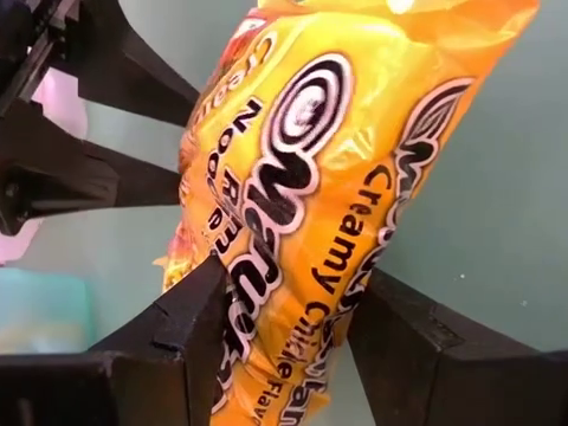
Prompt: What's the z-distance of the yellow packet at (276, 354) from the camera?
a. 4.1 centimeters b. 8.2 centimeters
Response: b

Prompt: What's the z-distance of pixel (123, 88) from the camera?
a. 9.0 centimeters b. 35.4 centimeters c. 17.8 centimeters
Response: c

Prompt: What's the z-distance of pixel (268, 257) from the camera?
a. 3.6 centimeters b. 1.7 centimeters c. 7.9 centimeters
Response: c

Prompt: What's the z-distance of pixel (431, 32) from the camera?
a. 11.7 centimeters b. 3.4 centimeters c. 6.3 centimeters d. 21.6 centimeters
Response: c

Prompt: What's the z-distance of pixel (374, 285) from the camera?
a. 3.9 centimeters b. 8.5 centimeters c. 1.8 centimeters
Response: b

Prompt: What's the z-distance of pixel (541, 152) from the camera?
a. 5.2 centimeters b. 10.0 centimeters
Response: b

